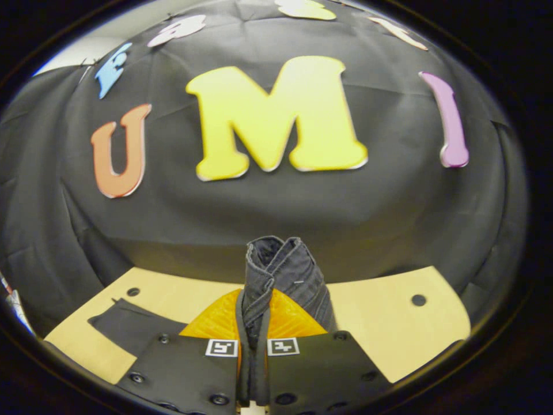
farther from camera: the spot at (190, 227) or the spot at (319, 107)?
the spot at (190, 227)
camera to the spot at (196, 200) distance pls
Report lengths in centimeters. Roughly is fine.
49 cm
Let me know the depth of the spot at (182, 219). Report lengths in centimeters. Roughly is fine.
51 cm
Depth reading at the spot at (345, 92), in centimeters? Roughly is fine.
36 cm
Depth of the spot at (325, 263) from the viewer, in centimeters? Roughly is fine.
51 cm
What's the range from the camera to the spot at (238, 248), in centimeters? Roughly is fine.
52 cm
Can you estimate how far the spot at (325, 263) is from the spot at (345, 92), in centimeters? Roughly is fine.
54 cm
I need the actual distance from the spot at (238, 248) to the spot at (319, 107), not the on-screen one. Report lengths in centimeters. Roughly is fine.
49 cm
